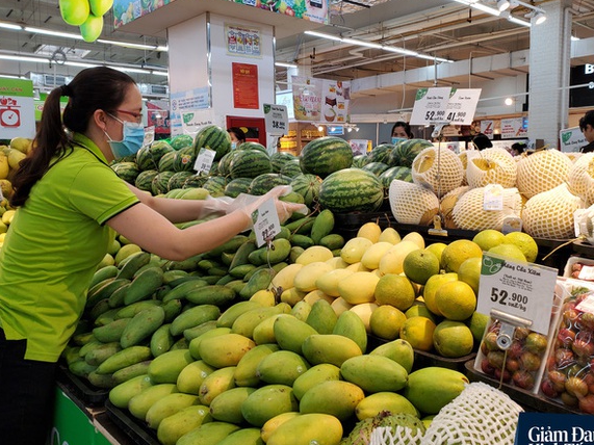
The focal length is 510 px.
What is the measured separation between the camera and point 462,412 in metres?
0.98

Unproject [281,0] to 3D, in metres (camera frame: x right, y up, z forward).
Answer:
(-0.16, 2.34, 5.31)

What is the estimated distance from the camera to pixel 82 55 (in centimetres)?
1757

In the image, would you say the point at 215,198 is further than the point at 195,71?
No

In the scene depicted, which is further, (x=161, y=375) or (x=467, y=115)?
(x=467, y=115)

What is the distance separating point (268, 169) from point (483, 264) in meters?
1.93

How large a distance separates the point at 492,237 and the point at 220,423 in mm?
1000

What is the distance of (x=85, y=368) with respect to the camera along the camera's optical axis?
178 cm

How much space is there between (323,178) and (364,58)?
52.6ft

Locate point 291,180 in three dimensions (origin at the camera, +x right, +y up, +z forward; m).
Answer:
(-0.03, 0.22, 2.62)

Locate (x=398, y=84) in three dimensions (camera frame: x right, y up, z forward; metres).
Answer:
(3.72, 5.02, 18.31)

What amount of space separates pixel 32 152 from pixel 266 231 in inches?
33.4

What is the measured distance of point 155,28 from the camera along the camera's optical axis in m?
6.08

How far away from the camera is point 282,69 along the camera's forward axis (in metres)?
19.3

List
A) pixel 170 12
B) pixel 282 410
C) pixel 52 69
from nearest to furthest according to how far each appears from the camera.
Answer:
pixel 282 410 → pixel 170 12 → pixel 52 69

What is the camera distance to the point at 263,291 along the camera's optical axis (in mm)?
1862

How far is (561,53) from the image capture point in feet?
34.1

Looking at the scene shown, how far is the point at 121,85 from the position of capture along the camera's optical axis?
5.98 feet

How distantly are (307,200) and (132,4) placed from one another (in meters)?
4.20

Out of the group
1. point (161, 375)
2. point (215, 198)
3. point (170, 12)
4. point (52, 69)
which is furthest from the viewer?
point (52, 69)

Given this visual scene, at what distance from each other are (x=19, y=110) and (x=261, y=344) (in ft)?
21.6

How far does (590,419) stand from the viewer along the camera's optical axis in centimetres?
58

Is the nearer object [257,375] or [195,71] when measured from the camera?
[257,375]
